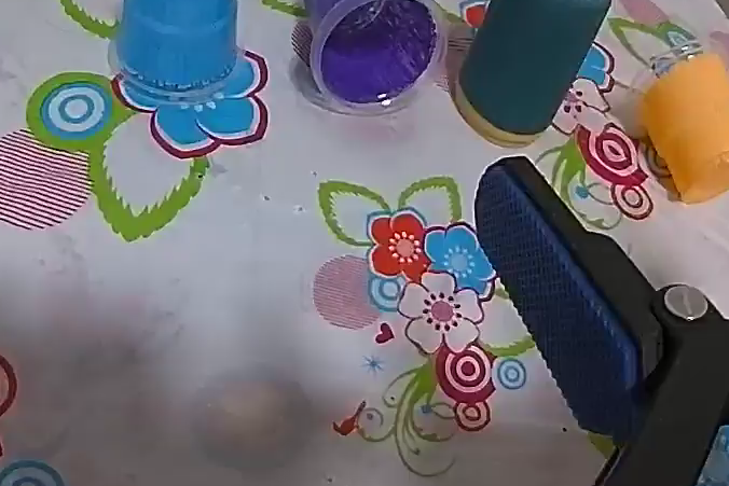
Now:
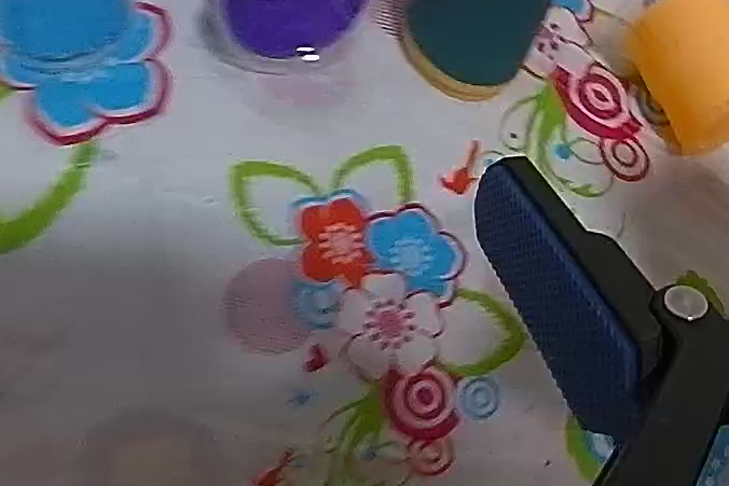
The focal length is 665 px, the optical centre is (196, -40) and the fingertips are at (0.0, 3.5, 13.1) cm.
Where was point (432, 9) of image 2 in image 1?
[480, 71]
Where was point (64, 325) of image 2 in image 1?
[183, 299]
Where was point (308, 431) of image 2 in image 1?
[377, 390]
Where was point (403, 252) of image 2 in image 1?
[453, 258]
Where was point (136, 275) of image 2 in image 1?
[240, 263]
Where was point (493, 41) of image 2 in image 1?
[529, 99]
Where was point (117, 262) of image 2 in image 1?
[226, 252]
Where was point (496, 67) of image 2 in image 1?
[530, 121]
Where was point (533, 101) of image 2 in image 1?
[558, 151]
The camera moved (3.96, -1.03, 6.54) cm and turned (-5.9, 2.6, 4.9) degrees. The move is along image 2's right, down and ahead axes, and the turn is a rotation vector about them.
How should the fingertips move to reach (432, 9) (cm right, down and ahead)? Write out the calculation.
In image 1: (480, 71)
Lens distortion: too large to triangulate
Depth by eye ≈ 28.5 cm
Right of the camera ≈ 10.6 cm
Down from the camera ≈ 2.2 cm
Offset = (right, down, depth) − fingertips = (10.6, 2.2, 28.5) − (0.0, 3.5, 13.1) = (10.6, -1.3, 15.4) cm
Is that point where the fingertips would close? no
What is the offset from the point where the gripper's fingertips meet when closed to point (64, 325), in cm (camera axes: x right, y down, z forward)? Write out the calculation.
In image 1: (183, 299)
Lens distortion: too large to triangulate
Depth by eye ≈ 20.2 cm
Right of the camera ≈ -4.6 cm
Down from the camera ≈ 12.7 cm
Offset = (right, down, depth) − fingertips = (-4.6, 12.7, 20.2) − (0.0, 3.5, 13.1) = (-4.6, 9.2, 7.1) cm
Is that point where the fingertips would close? no
